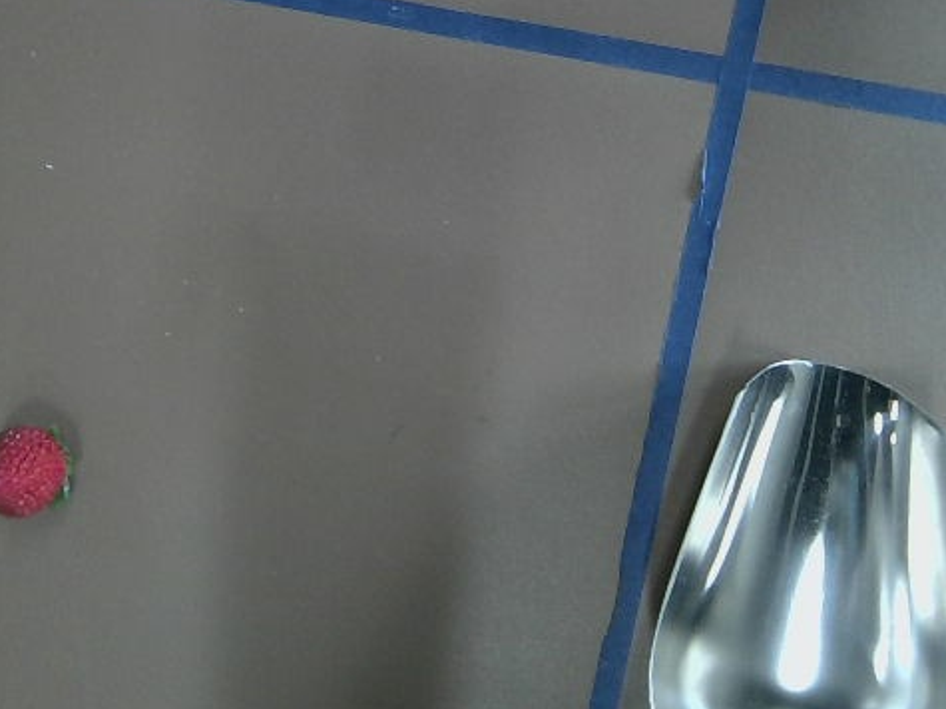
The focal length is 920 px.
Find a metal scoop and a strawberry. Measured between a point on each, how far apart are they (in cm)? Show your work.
Metal scoop: at (815, 596), depth ~ 30.0 cm
Strawberry: at (22, 467), depth ~ 32.7 cm
Difference in the image plane ~ 27.3 cm
Depth difference = 32.7 - 30.0 = 2.7 cm
Total distance = sqrt(difference in the image plane**2 + depth difference**2) = sqrt(27.3**2 + 2.7**2) = 27.4 cm
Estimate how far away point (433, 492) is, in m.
0.335
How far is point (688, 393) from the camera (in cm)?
32.5
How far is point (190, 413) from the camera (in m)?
0.344
